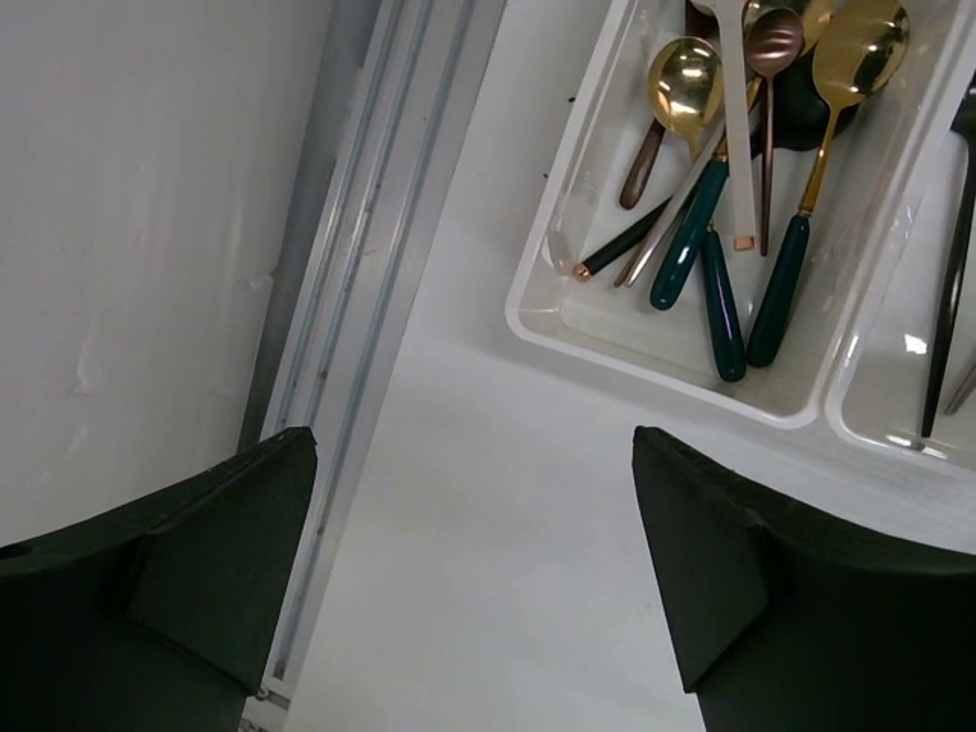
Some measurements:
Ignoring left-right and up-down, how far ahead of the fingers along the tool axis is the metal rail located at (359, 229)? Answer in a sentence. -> Depth-wise, along the approach, the metal rail located at (359, 229) lies in front of the fingers by 26.4cm.
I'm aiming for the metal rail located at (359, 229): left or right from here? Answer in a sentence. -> Compared with the jaws, the metal rail located at (359, 229) is off to the left.
